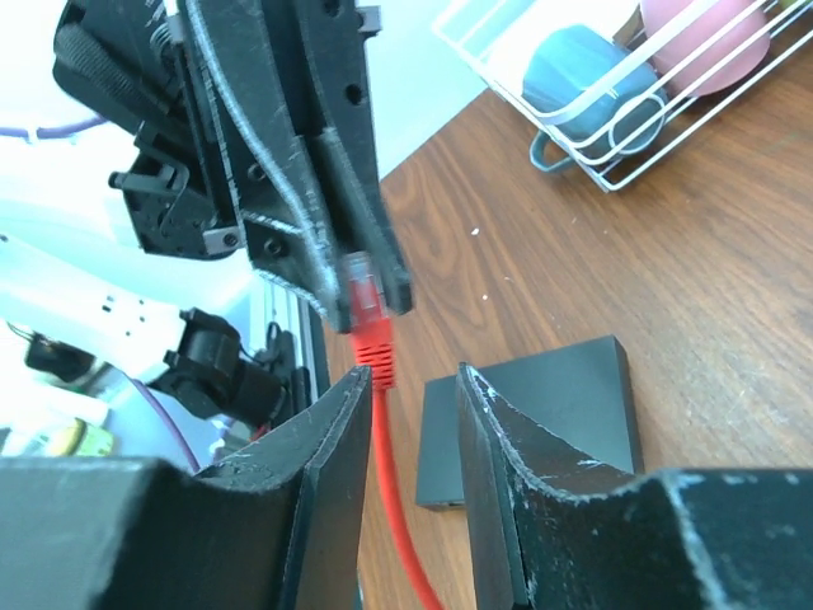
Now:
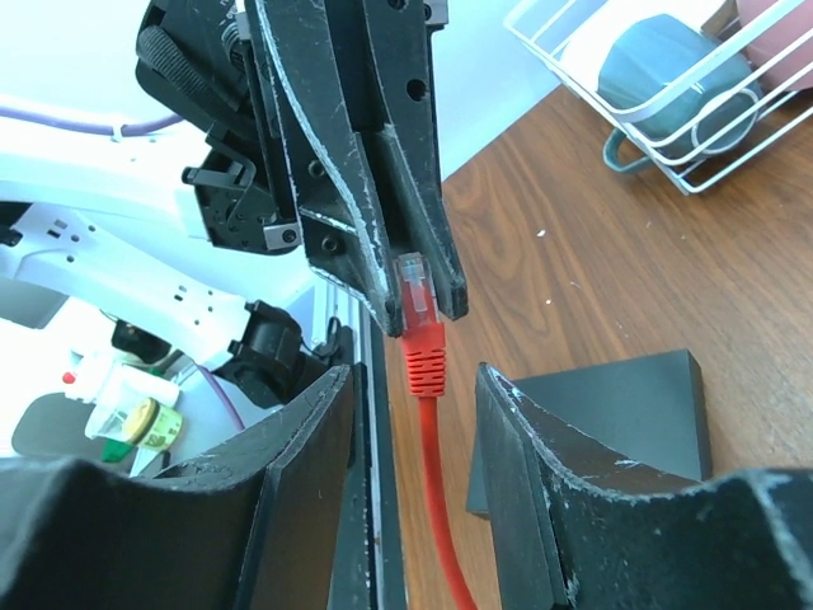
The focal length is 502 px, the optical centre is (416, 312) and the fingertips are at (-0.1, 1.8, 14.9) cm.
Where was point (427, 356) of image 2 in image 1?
[376, 351]
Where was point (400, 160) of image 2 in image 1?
[340, 163]
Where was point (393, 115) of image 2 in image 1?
[334, 118]
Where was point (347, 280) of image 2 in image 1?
[293, 280]
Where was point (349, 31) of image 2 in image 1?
[285, 36]
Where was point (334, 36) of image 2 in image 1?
[273, 40]
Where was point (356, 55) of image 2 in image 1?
[293, 60]
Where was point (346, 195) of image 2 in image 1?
[290, 197]
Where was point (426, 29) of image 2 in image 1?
[360, 36]
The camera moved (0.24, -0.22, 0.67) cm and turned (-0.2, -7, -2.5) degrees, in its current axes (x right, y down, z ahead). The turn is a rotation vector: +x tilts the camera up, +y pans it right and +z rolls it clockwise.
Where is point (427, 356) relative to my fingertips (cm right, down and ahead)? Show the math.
Same point in image 1: (376, 351)
Lens distortion: small
With the camera's turn undone = (376, 351) rotated by (0.2, 7, 2.5) degrees = (436, 349)
Disparity in x = 436 - 427 = 9 px, too small to triangulate
Estimated depth ≈ 14.9 cm
Right of the camera = (x - centre x) × depth / focal length = (427 - 416) × 14.9 / 502 = 0.3 cm
Down from the camera = (y - centre y) × depth / focal length = (356 - 312) × 14.9 / 502 = 1.3 cm
From the fingertips = (right, down, depth) - fingertips = (0.3, 1.3, 14.9) - (-0.1, 1.8, 14.9) = (0.4, -0.5, 0.0) cm
Between the fingers? yes
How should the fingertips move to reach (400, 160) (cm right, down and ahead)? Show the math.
Same point in image 1: (340, 163)
Lens distortion: small
With the camera's turn undone = (340, 163) rotated by (0.2, 7, 2.5) degrees = (408, 161)
Disparity in x = 408 - 400 = 8 px, too small to triangulate
Estimated depth ≈ 16.0 cm
Right of the camera = (x - centre x) × depth / focal length = (400 - 416) × 16.0 / 502 = -0.5 cm
Down from the camera = (y - centre y) × depth / focal length = (160 - 312) × 16.0 / 502 = -4.8 cm
From the fingertips = (right, down, depth) - fingertips = (-0.5, -4.8, 16.0) - (-0.1, 1.8, 14.9) = (-0.4, -6.6, 1.1) cm
Between the fingers? no
